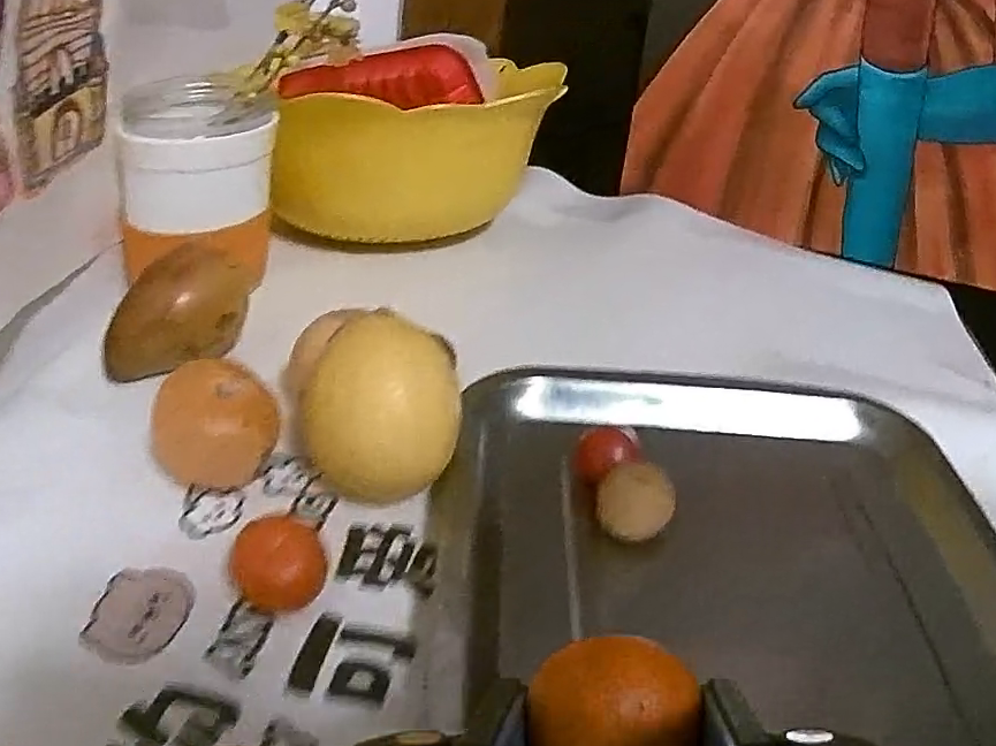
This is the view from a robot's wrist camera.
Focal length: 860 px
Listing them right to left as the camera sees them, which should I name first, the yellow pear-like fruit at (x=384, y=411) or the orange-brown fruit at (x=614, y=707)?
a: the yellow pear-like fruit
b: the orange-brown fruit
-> b
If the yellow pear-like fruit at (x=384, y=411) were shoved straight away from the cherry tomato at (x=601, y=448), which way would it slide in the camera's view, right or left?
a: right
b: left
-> b
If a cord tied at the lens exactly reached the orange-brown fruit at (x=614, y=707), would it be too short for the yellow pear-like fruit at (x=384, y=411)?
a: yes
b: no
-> a
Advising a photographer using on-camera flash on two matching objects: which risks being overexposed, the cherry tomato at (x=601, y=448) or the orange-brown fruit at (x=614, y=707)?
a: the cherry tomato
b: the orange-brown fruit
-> b
